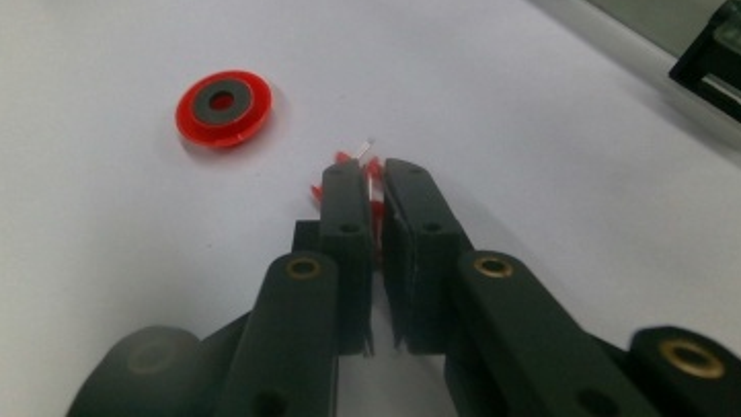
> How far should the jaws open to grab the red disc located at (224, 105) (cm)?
2.9 cm.
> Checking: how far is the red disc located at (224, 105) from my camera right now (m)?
0.134 m.
